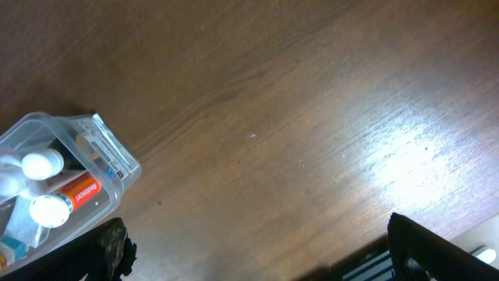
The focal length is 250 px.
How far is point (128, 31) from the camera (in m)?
0.330
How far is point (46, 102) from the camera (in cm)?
35.4
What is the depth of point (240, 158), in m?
0.369
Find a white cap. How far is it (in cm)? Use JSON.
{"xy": [42, 163], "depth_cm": 25.2}
